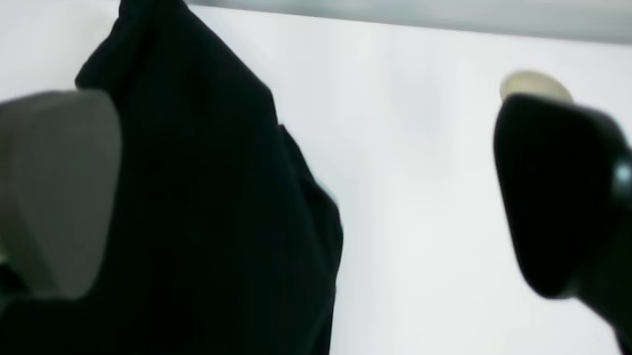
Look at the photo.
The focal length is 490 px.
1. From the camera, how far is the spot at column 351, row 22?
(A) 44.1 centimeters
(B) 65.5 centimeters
A
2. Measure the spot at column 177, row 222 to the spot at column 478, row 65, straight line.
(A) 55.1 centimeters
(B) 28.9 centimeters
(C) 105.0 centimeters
B
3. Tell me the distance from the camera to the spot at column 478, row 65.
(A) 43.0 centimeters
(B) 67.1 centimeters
A
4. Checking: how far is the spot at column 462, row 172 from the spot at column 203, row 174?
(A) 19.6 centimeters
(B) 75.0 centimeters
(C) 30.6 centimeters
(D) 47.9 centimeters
A
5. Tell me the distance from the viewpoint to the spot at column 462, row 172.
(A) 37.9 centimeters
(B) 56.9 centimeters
A
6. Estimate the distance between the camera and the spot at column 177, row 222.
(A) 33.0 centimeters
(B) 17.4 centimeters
A
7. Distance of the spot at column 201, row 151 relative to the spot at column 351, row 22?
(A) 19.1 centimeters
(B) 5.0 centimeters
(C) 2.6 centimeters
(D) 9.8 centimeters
A
